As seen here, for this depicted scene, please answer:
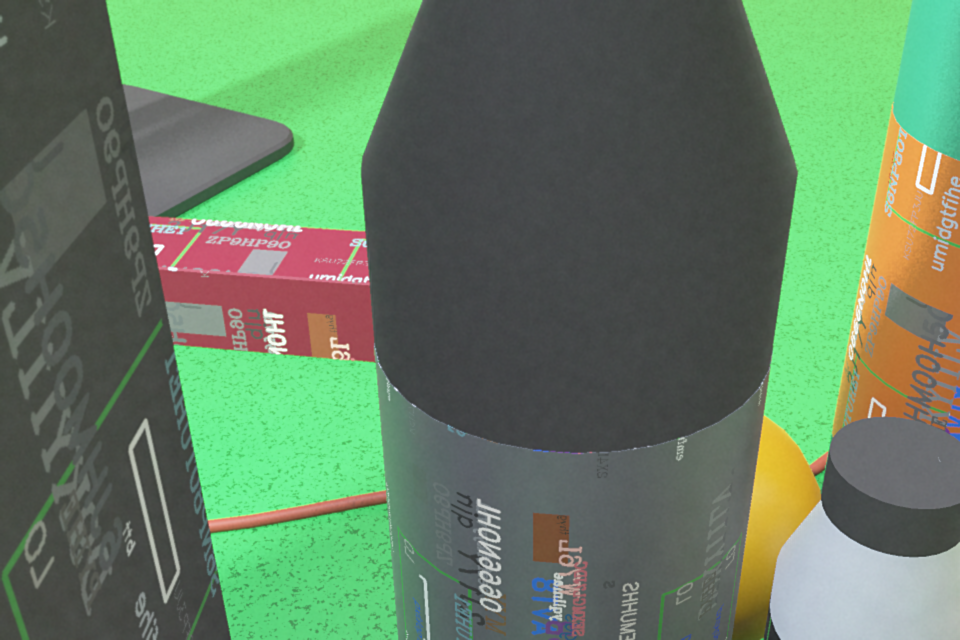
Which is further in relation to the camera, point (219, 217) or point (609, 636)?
point (219, 217)

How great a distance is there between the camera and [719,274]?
6.94 inches

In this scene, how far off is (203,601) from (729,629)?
0.382ft

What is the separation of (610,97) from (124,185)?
69mm

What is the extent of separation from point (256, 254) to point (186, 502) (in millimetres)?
318

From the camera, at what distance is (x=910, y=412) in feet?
1.050

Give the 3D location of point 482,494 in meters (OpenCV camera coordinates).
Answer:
(0.000, 0.030, 0.198)

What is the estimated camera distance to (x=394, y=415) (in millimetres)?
208

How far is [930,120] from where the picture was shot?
0.285 m

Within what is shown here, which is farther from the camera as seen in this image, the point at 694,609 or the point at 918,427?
the point at 918,427

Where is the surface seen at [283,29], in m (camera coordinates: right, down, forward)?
(-0.147, -0.217, 0.849)

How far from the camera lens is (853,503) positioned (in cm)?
23.2

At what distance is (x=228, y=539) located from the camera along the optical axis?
0.388 metres

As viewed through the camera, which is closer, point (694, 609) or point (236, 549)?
point (694, 609)

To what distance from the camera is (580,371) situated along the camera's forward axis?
0.179m

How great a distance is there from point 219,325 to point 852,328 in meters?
0.260

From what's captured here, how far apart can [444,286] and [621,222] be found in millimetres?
30

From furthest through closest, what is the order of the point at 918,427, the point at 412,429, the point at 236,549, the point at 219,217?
the point at 219,217 → the point at 236,549 → the point at 918,427 → the point at 412,429

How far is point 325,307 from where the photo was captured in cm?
46.4

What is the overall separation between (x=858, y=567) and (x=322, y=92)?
569mm

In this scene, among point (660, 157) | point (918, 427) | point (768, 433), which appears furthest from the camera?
point (768, 433)

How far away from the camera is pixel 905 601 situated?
235 millimetres

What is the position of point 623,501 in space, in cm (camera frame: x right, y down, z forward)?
(2.4, 3.1, 19.4)
